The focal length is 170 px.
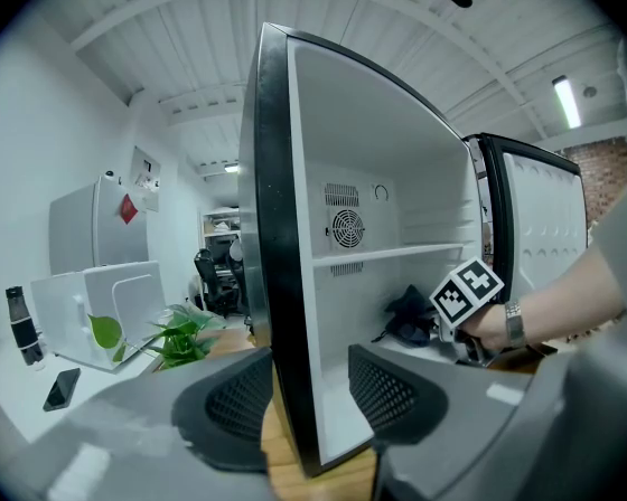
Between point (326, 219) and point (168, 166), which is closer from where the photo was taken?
point (326, 219)

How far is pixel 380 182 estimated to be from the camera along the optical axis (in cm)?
41.0

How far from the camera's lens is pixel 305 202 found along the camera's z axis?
0.096 meters

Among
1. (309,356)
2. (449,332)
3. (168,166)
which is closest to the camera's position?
(309,356)

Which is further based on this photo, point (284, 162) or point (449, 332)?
point (449, 332)

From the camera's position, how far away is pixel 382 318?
41.2 cm

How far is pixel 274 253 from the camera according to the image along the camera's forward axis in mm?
88

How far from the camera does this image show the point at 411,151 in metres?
0.288

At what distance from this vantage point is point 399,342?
317 millimetres

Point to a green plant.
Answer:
(164, 334)

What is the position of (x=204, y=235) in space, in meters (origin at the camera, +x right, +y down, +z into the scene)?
(-2.183, -0.327, 3.041)

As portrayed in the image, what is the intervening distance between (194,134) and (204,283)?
7.877 ft

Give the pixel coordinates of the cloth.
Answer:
(410, 312)

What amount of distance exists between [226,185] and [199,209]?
910mm

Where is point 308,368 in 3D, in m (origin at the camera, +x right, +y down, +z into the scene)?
(-0.003, 0.081, 0.100)

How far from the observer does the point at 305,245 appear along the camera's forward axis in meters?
0.095

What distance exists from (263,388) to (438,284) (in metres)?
0.411

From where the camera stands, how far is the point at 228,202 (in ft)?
12.484

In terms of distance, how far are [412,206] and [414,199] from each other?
0.058 ft
